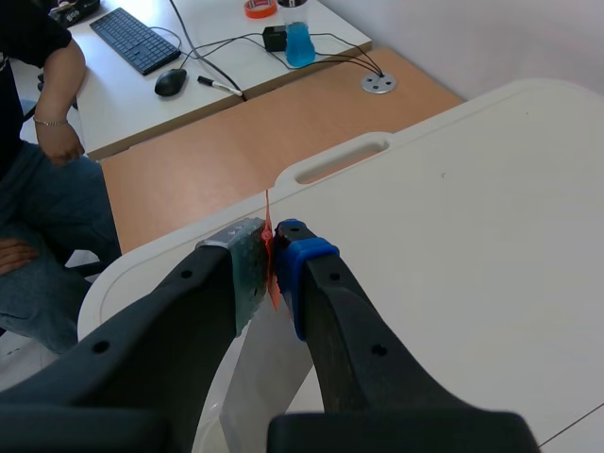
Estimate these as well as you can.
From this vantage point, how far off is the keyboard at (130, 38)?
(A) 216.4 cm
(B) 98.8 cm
(B) 98.8 cm
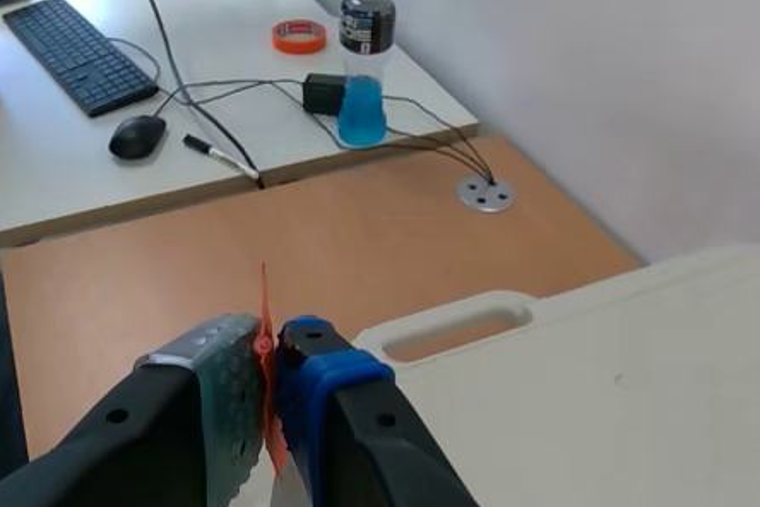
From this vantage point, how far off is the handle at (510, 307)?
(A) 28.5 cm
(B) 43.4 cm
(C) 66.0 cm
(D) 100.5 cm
(B) 43.4 cm
